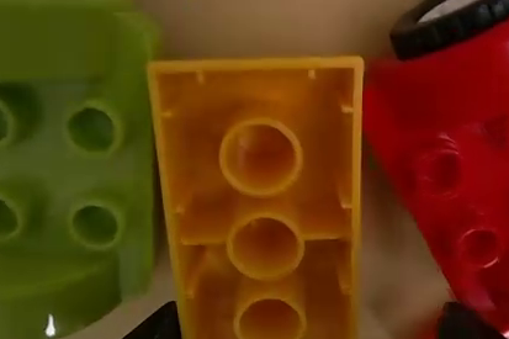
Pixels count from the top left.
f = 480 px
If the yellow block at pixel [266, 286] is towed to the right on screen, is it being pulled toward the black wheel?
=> Yes
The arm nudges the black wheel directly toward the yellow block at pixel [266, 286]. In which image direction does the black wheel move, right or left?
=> Left
